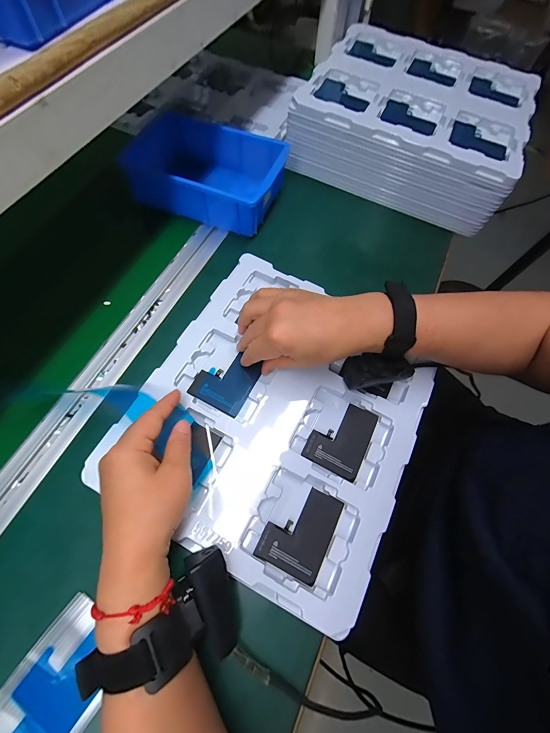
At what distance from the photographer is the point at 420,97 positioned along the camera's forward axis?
463mm

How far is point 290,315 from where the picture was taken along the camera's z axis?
28.8cm

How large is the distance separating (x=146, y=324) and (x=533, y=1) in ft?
8.272

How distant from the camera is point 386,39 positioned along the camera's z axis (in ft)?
1.727

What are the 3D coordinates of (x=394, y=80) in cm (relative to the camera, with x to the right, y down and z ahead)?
(17.8, -42.6, 47.2)

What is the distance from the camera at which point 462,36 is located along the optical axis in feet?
5.881

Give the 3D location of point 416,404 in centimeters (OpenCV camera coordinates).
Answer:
(15.6, 4.3, 35.1)

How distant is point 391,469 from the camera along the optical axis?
1.049 ft

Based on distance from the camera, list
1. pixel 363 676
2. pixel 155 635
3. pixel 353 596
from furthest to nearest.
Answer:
pixel 363 676 > pixel 353 596 > pixel 155 635

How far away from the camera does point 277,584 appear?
0.275 meters

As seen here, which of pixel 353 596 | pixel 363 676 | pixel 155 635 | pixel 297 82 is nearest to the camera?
pixel 155 635

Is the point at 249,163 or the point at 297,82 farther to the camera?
the point at 297,82

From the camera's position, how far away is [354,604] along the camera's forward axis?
0.891ft

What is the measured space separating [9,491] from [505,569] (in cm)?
43.0

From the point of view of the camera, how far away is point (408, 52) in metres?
0.516

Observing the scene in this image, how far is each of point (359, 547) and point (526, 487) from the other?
14.4 centimetres

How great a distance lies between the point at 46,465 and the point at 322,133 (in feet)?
1.766

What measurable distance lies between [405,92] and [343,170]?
14.0cm

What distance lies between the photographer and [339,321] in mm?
289

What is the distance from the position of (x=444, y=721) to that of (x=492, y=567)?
99 millimetres

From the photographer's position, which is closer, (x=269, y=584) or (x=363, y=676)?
(x=269, y=584)

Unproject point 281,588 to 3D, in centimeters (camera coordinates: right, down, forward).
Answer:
(0.6, 19.2, 27.4)

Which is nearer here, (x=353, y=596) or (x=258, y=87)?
(x=353, y=596)
